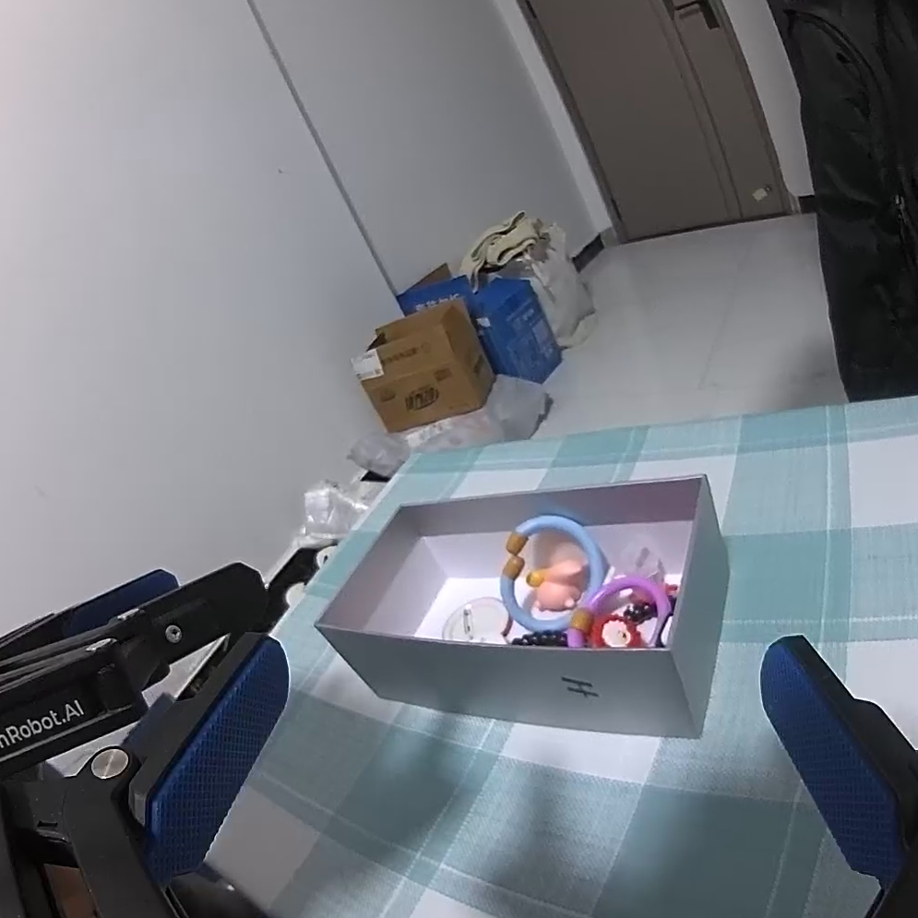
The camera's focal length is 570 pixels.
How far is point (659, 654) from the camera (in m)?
0.179
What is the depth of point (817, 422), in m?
0.338
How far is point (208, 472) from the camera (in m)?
1.047
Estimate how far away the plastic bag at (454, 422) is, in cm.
139.7
